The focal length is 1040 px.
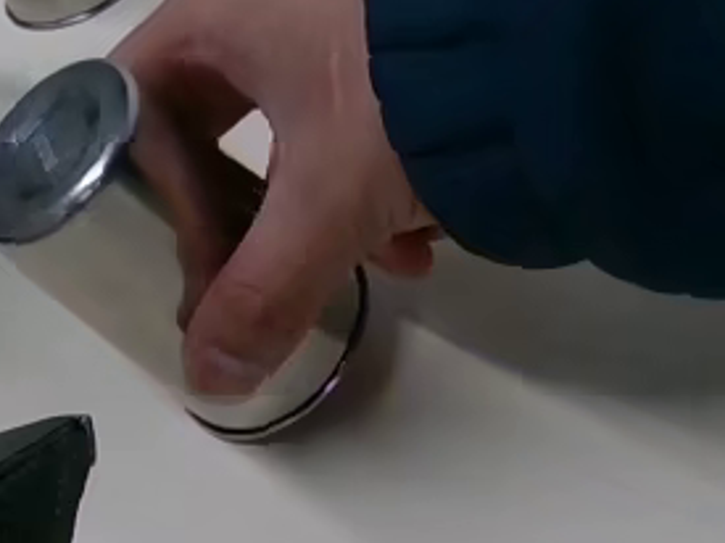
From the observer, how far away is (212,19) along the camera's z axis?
0.213 meters

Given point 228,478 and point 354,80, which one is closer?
point 354,80

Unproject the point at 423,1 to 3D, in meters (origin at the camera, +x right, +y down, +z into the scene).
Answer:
(0.010, -0.045, 0.179)

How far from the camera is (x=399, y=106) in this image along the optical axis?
18.3cm

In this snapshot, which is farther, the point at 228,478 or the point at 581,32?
the point at 228,478

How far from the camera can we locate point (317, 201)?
0.198 meters

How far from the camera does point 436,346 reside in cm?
26.2

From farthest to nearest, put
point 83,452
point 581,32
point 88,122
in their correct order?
point 88,122 → point 581,32 → point 83,452

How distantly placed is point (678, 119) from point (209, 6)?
10.0 centimetres

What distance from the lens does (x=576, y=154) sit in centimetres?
16.4

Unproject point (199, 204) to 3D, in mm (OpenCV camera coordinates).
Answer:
(-34, -14, 218)

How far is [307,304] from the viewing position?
20.4 centimetres

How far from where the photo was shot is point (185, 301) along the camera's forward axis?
22.0 cm

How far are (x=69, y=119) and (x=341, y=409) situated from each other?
0.095 m

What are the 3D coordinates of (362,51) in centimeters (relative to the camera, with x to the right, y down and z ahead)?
(0.0, -3.9, 19.1)

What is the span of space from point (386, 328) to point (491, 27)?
11.3 centimetres

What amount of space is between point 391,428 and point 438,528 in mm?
30

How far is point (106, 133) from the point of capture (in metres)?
0.205

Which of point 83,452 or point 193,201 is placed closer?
point 83,452

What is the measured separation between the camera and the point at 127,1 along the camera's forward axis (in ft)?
1.347

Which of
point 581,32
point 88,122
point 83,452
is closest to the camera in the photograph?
point 83,452

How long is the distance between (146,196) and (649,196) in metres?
0.097
